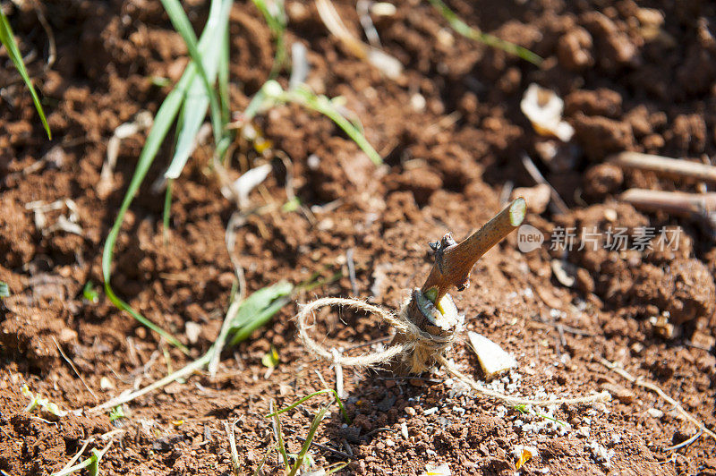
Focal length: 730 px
Roughly how long would you say the loop of twine seen at <416, 352> is? Give it in centimeters.
12.2
How far from the camera would you say the green grass blade seen at <132, 191> is? Give it in centimeters.
33.6
how far between the loop of twine seen at <416, 352> and the green grass blade seen at <132, 191>
Give it in centimeters.
15.1
